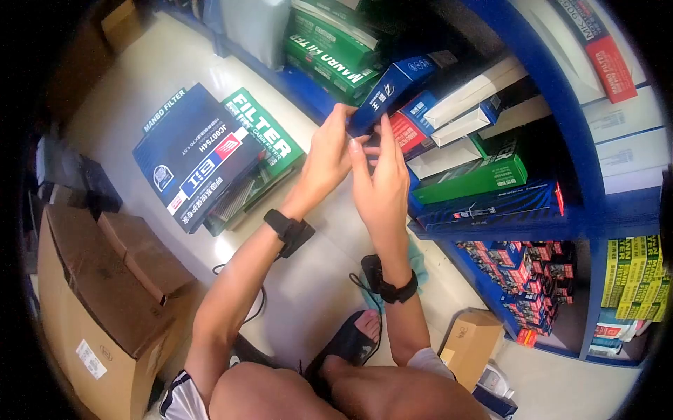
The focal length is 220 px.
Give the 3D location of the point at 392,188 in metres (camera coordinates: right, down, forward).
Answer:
(0.053, -0.037, 0.260)

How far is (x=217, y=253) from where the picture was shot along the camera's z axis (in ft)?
1.513

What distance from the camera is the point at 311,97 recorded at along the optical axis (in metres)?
0.479

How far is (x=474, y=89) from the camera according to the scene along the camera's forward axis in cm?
20.3

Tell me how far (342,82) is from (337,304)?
20.86 inches

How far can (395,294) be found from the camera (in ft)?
0.990

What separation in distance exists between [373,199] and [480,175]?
21.9cm

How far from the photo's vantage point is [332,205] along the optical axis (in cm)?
56.0

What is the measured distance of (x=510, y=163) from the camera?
9.92 inches

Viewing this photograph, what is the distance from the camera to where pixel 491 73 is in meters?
0.169

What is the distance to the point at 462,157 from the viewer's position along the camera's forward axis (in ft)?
1.269

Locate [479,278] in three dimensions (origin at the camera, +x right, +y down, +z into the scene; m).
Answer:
(0.445, 0.203, 0.617)

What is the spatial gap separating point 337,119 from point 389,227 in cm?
16.3

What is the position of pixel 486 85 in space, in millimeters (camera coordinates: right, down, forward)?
(170, -165, 187)

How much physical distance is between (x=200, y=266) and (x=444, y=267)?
2.393ft

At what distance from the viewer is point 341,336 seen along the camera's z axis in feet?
1.728

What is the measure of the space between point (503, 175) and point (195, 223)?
0.519m

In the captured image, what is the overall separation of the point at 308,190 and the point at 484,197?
0.296 meters
